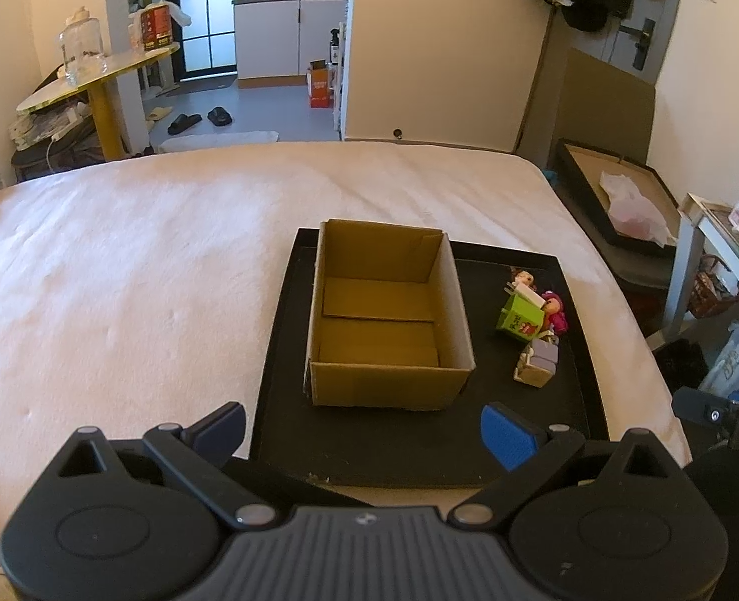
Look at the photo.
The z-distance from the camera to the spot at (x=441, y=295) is 40.4 centimeters.
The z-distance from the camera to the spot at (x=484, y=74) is 138.8 centimeters.
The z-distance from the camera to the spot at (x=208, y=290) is 45.1 centimeters.
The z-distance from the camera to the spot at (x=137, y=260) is 48.4 centimeters.
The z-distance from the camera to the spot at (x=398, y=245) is 42.4 centimeters.
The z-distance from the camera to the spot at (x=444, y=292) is 39.5 centimeters.
